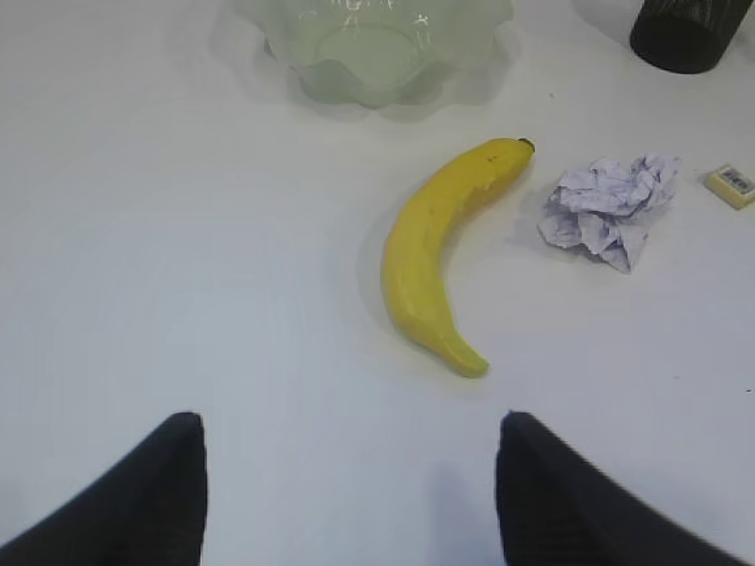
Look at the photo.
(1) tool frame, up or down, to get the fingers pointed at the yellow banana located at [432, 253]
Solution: down
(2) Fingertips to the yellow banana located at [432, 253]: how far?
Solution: 27.7 centimetres
